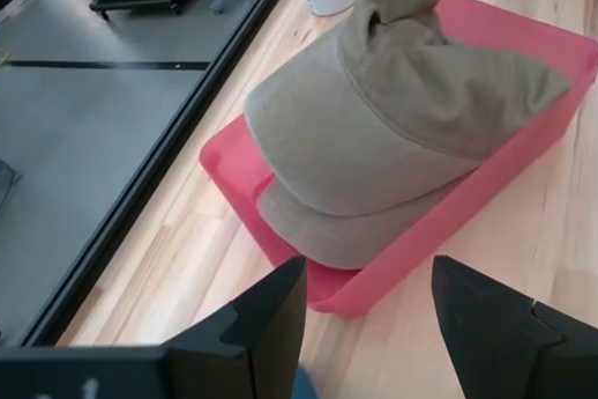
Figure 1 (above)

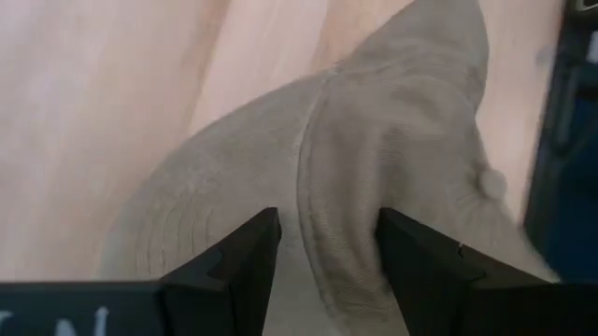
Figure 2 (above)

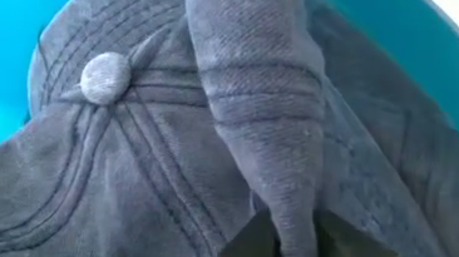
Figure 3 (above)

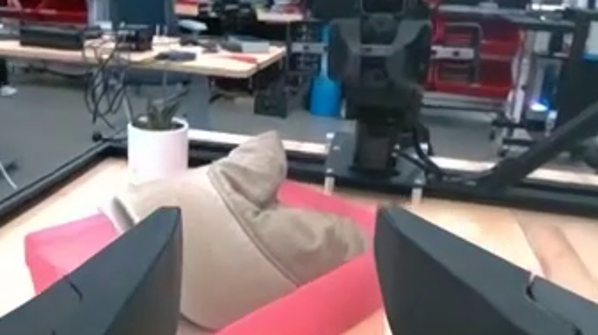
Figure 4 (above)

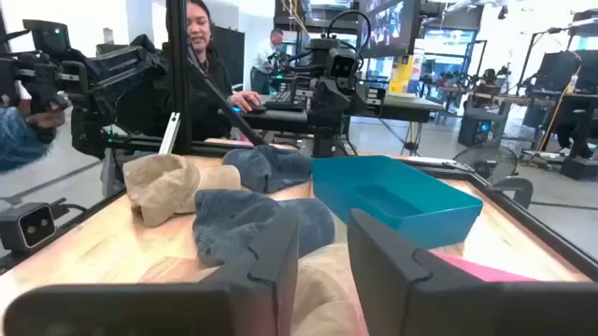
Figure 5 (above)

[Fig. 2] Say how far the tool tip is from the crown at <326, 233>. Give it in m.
0.005 meters
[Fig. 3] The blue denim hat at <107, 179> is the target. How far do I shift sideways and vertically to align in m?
left 0.056 meters, up 0.008 meters
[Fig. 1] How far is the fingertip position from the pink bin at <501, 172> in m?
0.189 meters
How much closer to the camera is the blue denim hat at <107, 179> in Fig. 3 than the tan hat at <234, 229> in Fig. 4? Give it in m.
0.294 meters
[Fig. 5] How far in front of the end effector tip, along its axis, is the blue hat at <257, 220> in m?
0.271 meters
